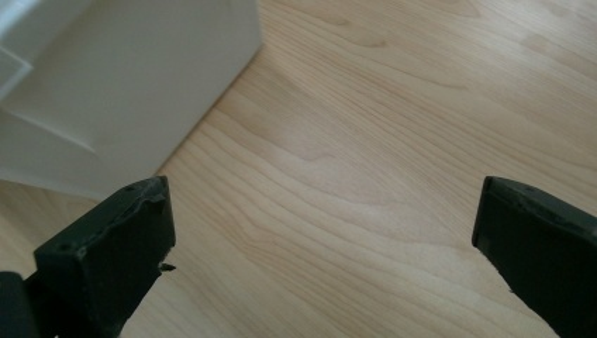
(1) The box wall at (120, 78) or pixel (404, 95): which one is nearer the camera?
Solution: the box wall at (120, 78)
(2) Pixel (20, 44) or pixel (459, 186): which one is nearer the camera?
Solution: pixel (20, 44)
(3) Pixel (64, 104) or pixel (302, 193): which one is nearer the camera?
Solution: pixel (64, 104)
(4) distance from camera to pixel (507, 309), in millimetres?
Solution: roughly 174mm
